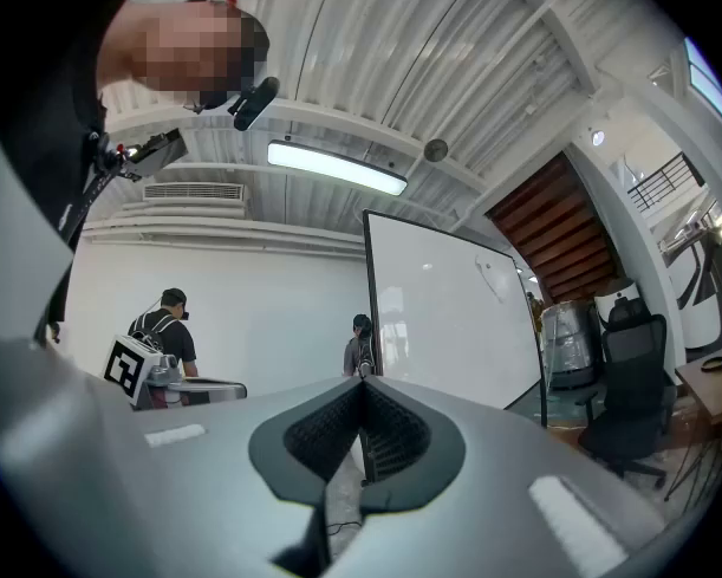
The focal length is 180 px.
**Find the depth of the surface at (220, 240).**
approx. 212 centimetres

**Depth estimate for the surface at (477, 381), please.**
approx. 60 centimetres

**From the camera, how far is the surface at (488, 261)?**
approx. 92 centimetres

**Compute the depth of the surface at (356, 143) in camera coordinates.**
approx. 141 centimetres

